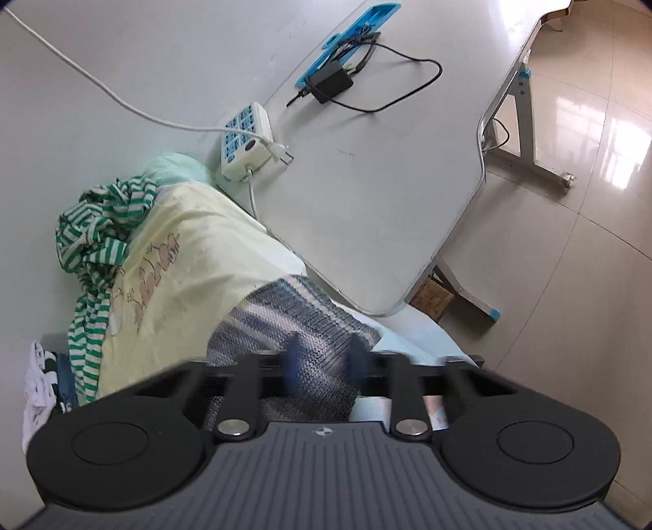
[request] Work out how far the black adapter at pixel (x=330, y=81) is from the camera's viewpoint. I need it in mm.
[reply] 419 mm from the camera.
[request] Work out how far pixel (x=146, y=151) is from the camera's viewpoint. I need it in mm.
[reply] 487 mm from the camera.
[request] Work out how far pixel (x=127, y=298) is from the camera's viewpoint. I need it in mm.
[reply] 344 mm from the camera.
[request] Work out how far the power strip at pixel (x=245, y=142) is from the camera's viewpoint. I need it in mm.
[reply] 479 mm from the camera.
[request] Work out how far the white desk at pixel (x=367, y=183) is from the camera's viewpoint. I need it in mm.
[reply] 348 mm from the camera.
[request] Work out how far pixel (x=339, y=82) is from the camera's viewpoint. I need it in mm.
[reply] 421 mm from the camera.
